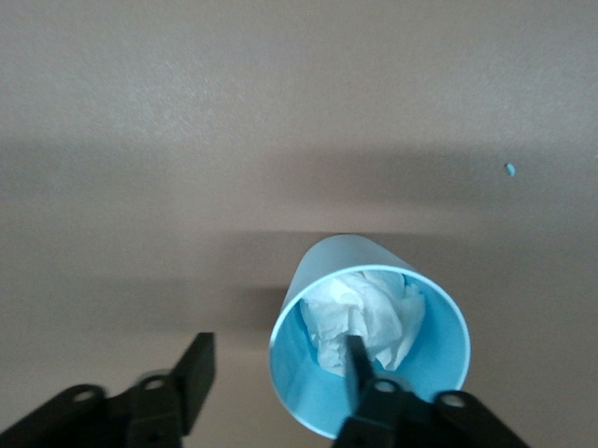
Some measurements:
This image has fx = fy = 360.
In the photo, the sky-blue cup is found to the right of the gripper.
